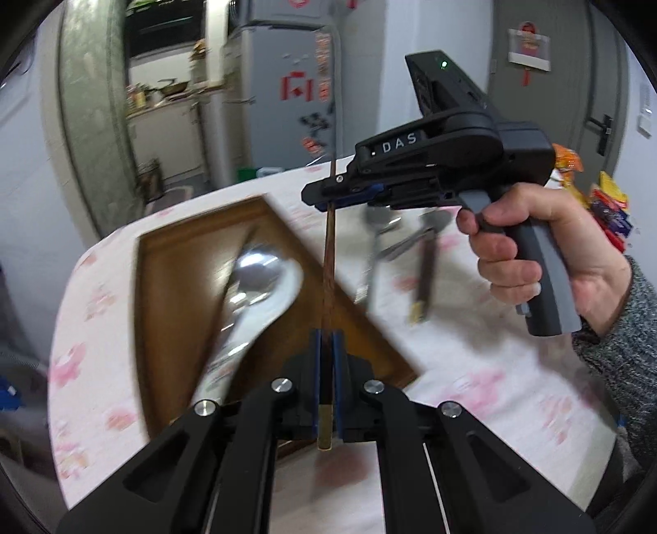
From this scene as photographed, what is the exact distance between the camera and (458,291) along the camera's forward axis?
0.233 meters

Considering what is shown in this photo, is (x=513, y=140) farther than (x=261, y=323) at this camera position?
No

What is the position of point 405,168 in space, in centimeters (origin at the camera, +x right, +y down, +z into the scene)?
(4.5, -5.9, 13.0)

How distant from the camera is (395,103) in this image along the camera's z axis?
2.629 feet

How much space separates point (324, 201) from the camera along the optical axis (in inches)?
7.45

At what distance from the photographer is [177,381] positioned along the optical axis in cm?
14.6

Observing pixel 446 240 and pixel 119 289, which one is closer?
pixel 119 289

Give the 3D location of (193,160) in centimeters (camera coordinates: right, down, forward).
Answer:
(-114.7, -95.9, 181.4)

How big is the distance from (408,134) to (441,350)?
0.531ft

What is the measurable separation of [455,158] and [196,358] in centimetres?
21.3

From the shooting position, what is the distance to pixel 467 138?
0.094 m

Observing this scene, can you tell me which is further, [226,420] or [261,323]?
[261,323]

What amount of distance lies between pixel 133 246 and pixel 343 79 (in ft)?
3.383

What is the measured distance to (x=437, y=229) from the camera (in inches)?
12.19

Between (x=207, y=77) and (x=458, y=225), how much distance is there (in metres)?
2.308

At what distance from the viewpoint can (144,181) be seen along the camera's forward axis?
1488 millimetres

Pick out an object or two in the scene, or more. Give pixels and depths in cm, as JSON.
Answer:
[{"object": "glossy white ceramic-looking spoon", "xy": [283, 296], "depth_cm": 19.0}, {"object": "polished metal spoon", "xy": [257, 267], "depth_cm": 20.1}, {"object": "tabletop", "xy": [472, 394], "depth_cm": 15.3}, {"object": "smooth brown wooden tray", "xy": [171, 296], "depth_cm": 20.4}]

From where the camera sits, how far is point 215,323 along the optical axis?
0.614 ft
